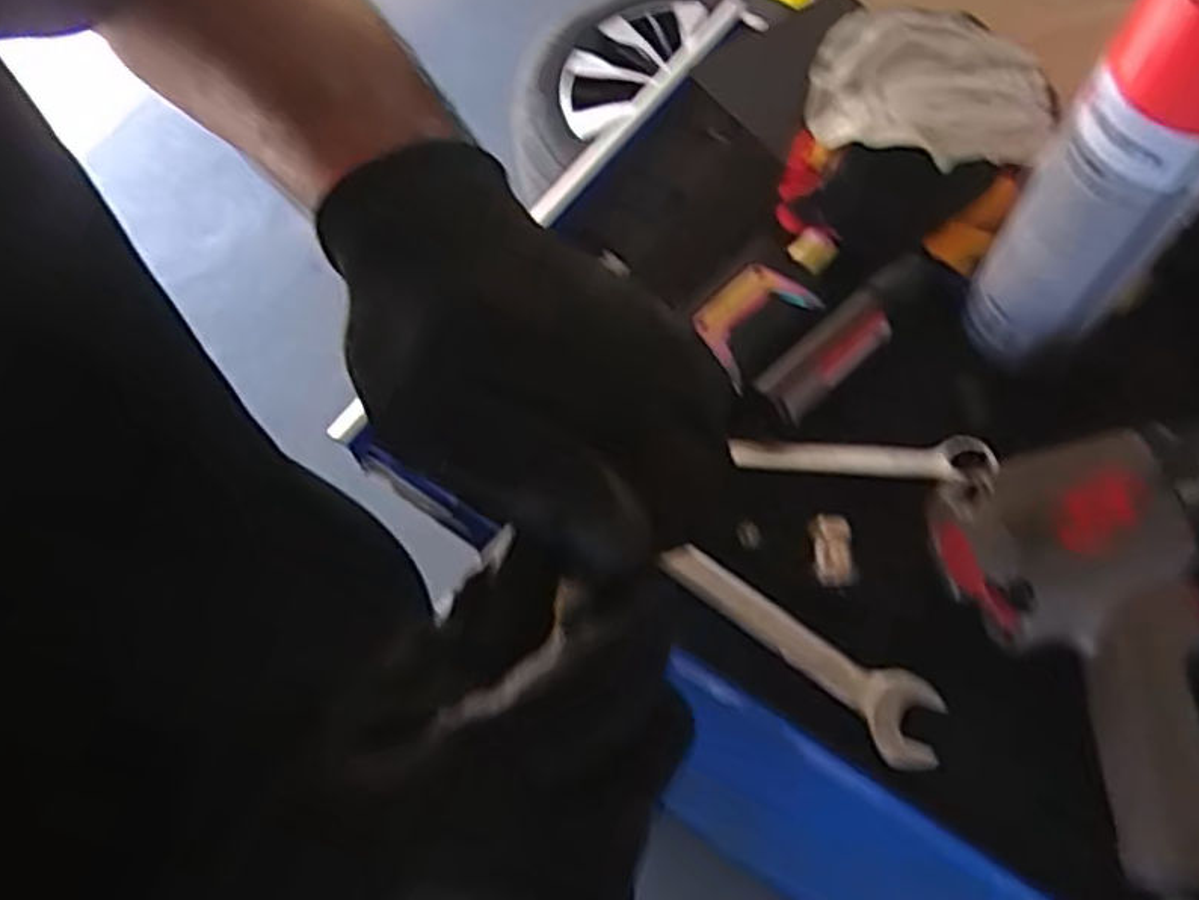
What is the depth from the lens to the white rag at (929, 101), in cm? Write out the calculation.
Opposite edges: (809, 66), (1056, 115)
Physical span parallel to the image plane: about 16.4 cm
Span in the image = sqrt((1056 - 809)^2 + (115 - 66)^2) = 252 px
Focal length: about 920 px
Depth = focal length * physical span / span in the image = 920 * 16.4 / 252 = 59.9 cm
